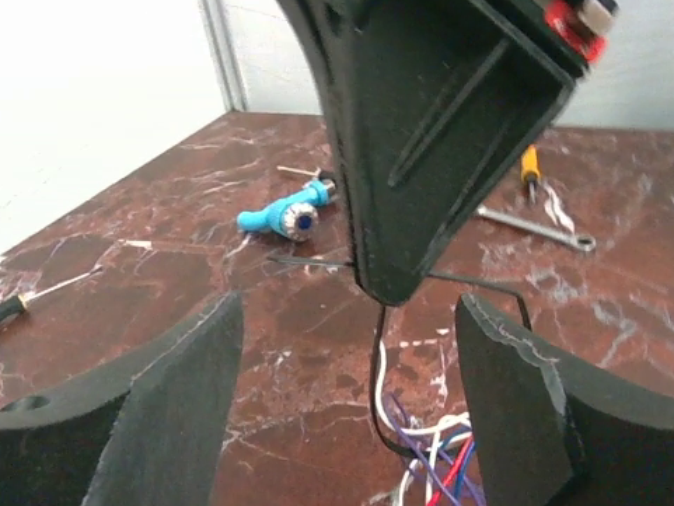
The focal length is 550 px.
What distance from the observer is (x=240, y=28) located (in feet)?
2.914

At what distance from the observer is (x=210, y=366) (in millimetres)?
121

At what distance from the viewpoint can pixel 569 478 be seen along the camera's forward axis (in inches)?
2.95

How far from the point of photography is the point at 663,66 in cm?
64.5

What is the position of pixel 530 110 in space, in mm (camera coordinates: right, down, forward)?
(52, -39, 145)

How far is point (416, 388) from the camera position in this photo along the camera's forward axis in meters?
0.370

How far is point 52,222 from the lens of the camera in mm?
668

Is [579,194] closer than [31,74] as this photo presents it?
Yes

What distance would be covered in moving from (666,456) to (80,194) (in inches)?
29.96

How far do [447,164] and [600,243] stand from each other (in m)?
0.374

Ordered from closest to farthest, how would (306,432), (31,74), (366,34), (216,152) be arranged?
1. (366,34)
2. (306,432)
3. (31,74)
4. (216,152)

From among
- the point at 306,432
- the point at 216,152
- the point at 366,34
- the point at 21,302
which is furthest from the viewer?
the point at 216,152

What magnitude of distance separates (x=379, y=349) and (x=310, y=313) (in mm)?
82

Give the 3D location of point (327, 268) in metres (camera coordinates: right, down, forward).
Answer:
(-0.009, 0.014, 0.499)

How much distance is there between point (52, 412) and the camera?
0.234 ft

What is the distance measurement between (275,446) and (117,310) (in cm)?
22.7

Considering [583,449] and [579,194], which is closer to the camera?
[583,449]

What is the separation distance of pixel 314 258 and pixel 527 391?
16.78 inches

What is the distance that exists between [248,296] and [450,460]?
0.761ft

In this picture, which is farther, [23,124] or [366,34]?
[23,124]

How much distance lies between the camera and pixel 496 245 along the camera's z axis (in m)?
0.487

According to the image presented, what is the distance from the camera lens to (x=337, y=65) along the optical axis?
0.138 meters

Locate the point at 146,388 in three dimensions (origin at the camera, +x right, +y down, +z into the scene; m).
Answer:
(-0.029, 0.021, 0.086)
